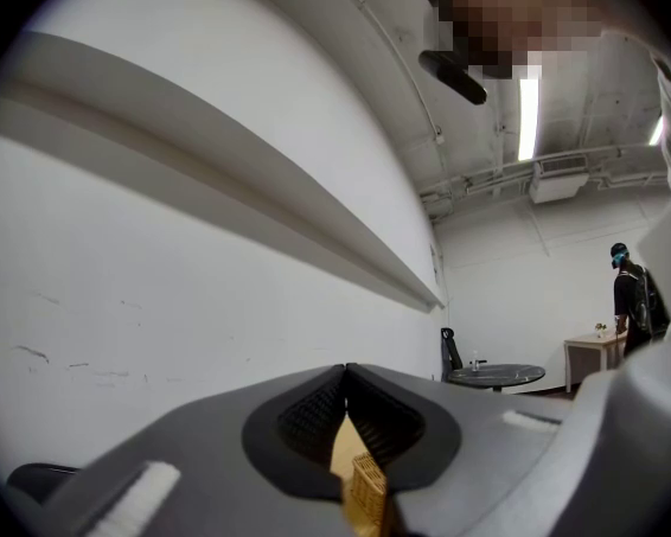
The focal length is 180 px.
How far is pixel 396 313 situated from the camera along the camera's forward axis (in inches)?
46.92

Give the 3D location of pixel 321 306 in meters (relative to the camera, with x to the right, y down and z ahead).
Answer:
(-0.048, 0.134, 0.617)

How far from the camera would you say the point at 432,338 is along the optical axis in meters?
1.996

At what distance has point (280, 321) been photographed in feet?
1.540

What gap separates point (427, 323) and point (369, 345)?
153.4 cm

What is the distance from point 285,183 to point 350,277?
1.614 ft

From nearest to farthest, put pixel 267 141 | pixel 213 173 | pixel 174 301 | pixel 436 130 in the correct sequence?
pixel 174 301 → pixel 267 141 → pixel 213 173 → pixel 436 130

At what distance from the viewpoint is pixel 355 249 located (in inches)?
33.10

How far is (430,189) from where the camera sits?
92.96 inches

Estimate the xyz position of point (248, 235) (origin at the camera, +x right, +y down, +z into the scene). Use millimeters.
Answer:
(-234, -91, 452)

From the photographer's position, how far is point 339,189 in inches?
21.44

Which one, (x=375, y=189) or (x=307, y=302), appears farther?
(x=375, y=189)

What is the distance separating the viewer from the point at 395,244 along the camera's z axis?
888 millimetres

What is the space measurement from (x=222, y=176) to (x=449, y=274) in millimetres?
3291

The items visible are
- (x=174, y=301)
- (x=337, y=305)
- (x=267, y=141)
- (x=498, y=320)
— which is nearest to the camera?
(x=174, y=301)

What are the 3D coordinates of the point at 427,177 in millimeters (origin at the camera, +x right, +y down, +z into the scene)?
(1273, -1293, 2198)

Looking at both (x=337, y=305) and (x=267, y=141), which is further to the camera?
(x=337, y=305)

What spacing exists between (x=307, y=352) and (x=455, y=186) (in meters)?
2.965

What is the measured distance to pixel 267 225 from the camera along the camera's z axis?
0.508 metres

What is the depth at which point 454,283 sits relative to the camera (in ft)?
8.745

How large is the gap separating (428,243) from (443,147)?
131.4cm

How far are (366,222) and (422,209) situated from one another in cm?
222.7
